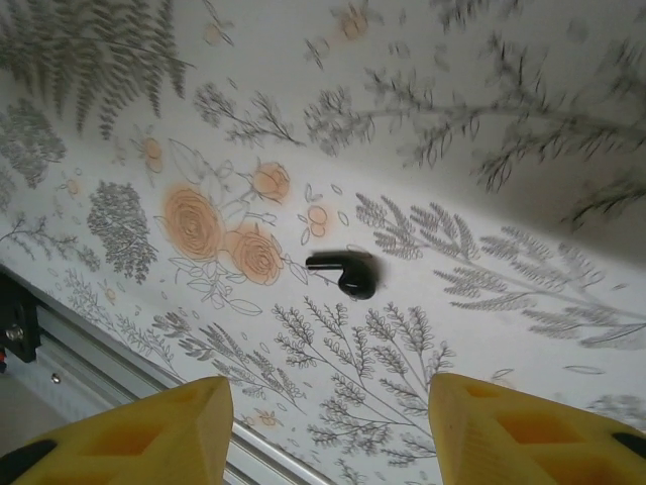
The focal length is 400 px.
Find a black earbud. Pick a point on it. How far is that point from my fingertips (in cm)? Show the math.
Where the fingertips would meet: pixel (330, 392), depth ≈ 9.3 cm
Black earbud: pixel (357, 282), depth ≈ 15.8 cm
Ahead = object depth - fingertip depth = 15.8 - 9.3 = 6.5 cm
Right of the fingertips ≈ 1.2 cm
Down from the fingertips ≈ -2.0 cm
Straight-line distance = sqrt(ahead^2 + right^2 + down^2) = sqrt(6.5^2 + 1.2^2 + (-2.0)^2) = 6.9 cm
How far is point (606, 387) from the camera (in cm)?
13.5
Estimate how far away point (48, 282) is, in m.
0.292
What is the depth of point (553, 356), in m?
0.140
